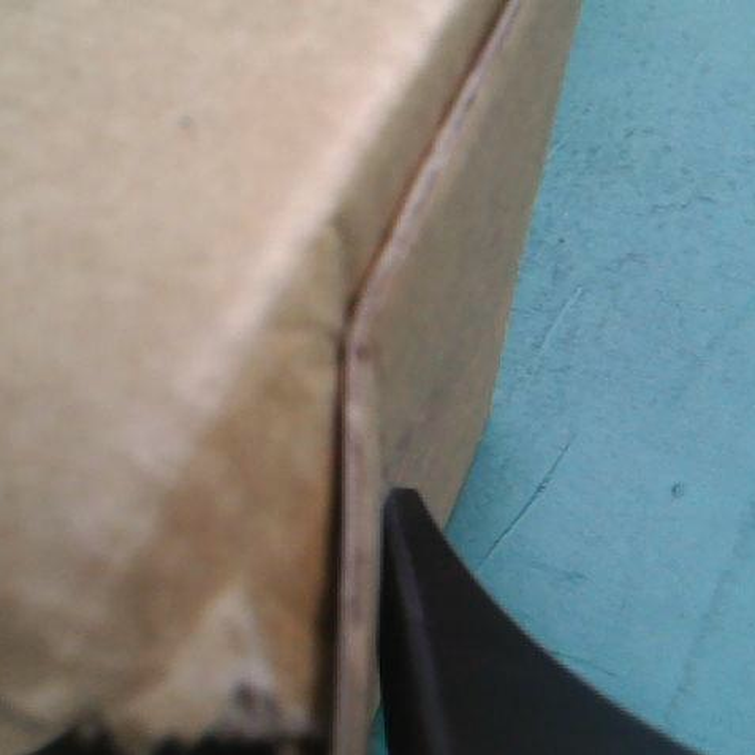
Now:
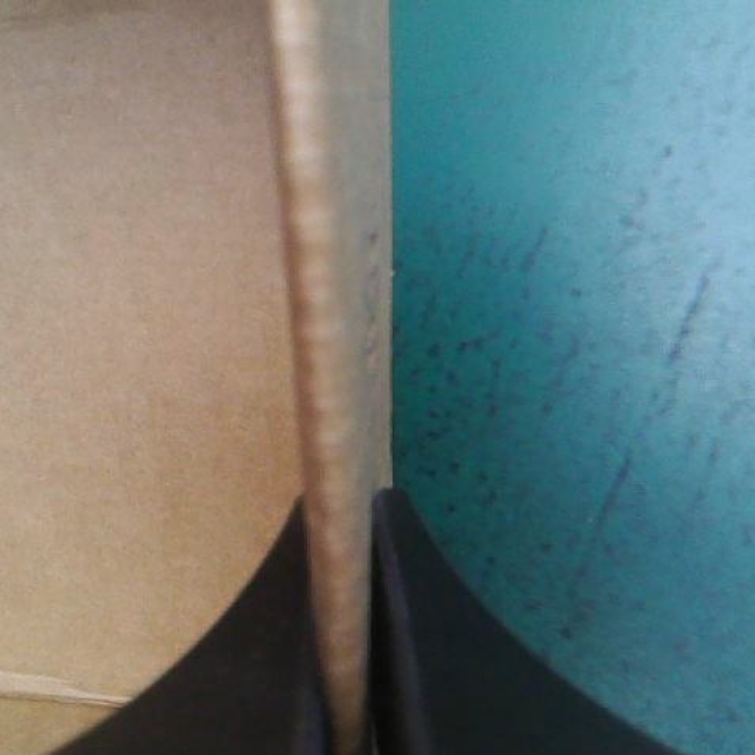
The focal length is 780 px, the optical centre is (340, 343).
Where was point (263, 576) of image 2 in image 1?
on the gripper
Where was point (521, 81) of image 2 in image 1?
out of view
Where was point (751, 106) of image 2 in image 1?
out of view
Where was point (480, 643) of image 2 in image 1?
on the gripper
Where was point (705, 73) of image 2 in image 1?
out of view
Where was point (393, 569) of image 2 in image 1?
on the gripper
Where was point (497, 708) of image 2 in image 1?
on the gripper
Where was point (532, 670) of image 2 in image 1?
on the gripper
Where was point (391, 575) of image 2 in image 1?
on the gripper
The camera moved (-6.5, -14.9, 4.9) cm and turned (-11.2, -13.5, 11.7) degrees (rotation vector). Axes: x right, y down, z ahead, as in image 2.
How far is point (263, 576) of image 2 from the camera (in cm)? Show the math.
Same point in image 1: it moves with the camera, so can't triangulate
Depth ≈ 9.2 cm
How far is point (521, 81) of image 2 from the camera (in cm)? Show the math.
Same point in image 1: out of view, so can't triangulate
Depth ≈ 24.6 cm
